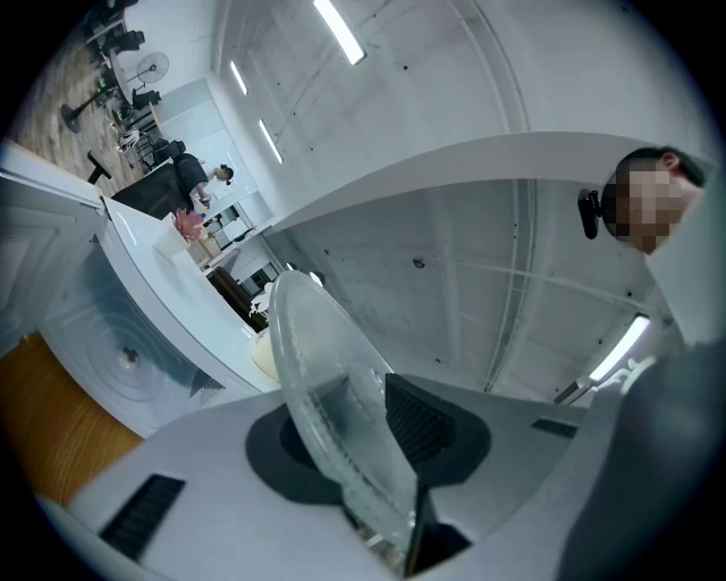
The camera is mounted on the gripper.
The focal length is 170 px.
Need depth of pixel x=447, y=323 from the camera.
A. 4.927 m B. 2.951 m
B
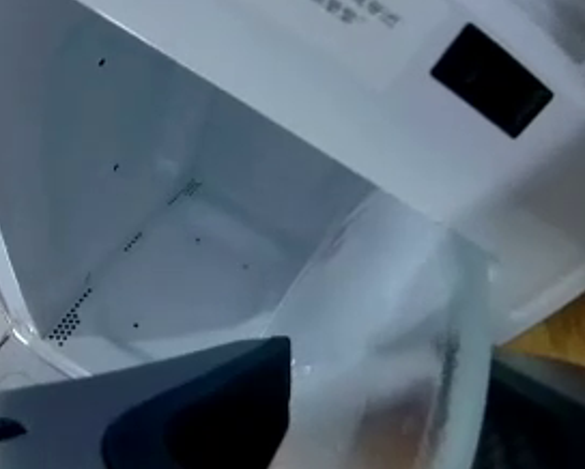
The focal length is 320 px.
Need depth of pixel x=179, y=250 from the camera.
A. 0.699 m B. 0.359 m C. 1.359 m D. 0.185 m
B
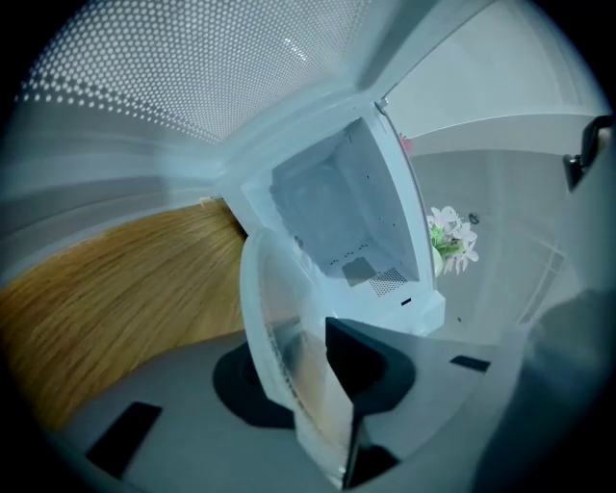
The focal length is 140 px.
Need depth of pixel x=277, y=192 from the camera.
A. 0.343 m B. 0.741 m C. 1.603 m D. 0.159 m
A
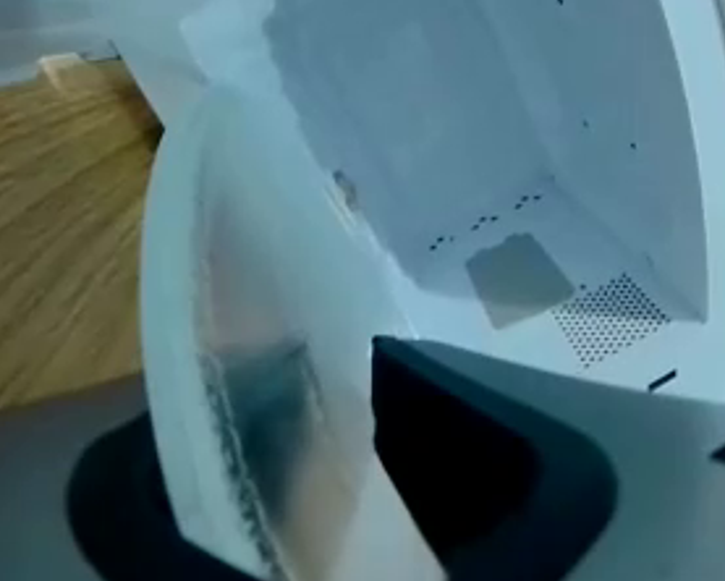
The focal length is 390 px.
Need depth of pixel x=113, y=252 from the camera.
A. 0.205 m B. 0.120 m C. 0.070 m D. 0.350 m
B
